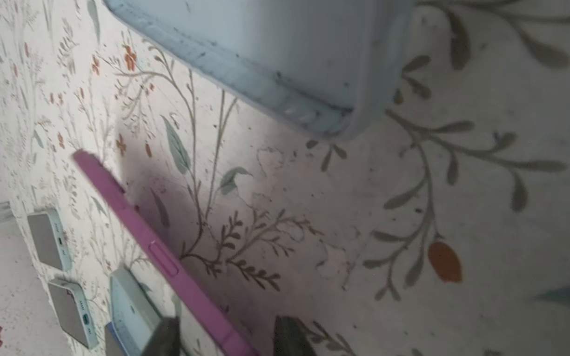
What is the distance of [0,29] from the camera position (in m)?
0.328

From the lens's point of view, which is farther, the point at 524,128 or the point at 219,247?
the point at 219,247

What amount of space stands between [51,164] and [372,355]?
357mm

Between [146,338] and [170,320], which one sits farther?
[146,338]

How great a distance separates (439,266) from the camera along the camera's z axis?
94mm

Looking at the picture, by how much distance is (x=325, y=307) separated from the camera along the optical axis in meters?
0.122

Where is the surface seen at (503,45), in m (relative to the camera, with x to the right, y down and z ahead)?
(0.044, -0.026, 0.074)

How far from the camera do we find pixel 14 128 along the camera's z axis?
0.396m

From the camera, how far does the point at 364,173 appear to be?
0.325 feet

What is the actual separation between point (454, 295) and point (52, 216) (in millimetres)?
407

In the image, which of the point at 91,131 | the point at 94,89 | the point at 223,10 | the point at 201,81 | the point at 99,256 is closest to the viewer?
the point at 223,10

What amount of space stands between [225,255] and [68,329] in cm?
40.0

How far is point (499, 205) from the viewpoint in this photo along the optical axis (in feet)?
0.270

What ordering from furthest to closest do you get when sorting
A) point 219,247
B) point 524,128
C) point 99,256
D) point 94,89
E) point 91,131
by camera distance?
point 99,256, point 91,131, point 94,89, point 219,247, point 524,128

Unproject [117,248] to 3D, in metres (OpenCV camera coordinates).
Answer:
(-0.139, 0.055, 0.241)

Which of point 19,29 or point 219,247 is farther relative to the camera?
point 19,29

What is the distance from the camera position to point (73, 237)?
31.9cm

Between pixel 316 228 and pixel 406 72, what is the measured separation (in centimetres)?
5.5

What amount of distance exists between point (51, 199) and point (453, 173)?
0.421m

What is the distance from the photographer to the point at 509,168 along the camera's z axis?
0.079 metres

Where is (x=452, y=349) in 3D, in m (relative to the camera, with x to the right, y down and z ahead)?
(0.044, 0.043, 0.098)

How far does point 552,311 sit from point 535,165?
31mm

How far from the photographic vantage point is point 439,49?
80 mm
